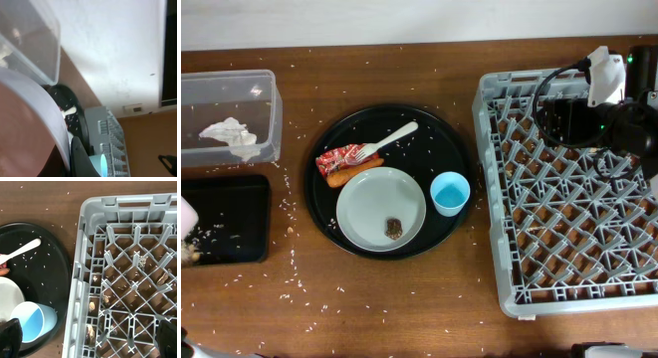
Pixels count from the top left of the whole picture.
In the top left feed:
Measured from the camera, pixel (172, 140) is 119.7 centimetres away.
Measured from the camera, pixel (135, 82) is 91.8 centimetres away.
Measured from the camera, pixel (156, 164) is 115.2 centimetres away.
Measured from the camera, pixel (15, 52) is 20.6 centimetres away.
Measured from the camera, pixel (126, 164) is 101.7 centimetres away.
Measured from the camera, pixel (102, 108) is 72.0 centimetres away.
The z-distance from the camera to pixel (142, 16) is 55.3 centimetres.
